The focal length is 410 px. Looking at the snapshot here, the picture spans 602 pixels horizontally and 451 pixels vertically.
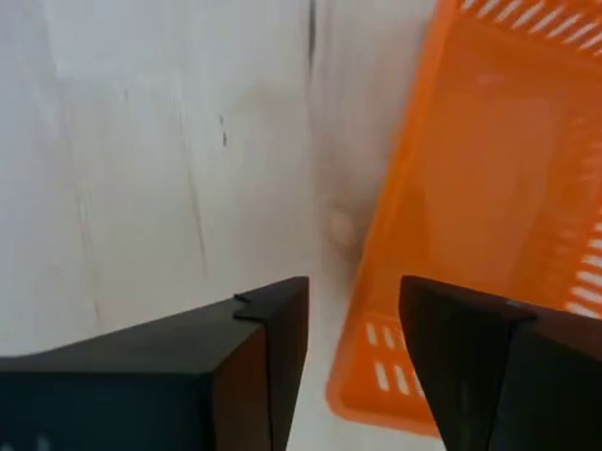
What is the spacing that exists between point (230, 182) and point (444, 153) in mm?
88

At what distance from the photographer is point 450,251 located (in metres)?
0.17

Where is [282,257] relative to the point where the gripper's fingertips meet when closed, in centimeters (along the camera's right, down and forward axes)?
(-2.2, -0.7, 5.8)

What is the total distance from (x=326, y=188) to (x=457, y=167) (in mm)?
54

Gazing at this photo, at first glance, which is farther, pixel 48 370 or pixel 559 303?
pixel 559 303

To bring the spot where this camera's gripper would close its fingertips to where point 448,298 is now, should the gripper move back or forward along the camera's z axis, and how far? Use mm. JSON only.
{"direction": "back", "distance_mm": 31}

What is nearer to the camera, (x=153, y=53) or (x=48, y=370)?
(x=48, y=370)

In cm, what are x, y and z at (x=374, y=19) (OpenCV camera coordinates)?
(2.9, -8.3, 16.1)

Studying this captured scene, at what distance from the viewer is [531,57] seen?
160 millimetres

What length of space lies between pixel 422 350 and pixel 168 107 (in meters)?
0.13

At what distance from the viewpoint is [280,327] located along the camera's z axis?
0.07 metres

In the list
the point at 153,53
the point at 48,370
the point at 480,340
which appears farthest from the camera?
the point at 153,53

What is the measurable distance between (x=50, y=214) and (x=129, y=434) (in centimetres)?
15.3

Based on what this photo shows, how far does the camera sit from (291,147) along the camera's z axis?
6.45 inches

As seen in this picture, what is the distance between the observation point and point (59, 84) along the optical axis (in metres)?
0.16

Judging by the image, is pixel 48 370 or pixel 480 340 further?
pixel 480 340

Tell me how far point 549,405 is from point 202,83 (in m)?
0.15

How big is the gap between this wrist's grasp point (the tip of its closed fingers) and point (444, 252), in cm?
7.4

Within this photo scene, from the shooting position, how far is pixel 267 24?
160mm

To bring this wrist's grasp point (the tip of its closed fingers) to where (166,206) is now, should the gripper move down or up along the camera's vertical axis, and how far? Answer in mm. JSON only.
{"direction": "up", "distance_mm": 28}

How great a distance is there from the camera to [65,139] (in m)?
0.16

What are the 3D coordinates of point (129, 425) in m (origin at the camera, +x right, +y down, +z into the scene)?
(-0.015, 0.018, 0.037)

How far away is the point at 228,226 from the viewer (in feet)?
0.54

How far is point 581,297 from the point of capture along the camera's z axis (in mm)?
162

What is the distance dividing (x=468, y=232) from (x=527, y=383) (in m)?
0.12

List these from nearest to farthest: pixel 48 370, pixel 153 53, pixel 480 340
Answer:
pixel 48 370 → pixel 480 340 → pixel 153 53

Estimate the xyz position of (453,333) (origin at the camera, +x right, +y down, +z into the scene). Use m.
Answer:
(0.028, 0.020, 0.074)
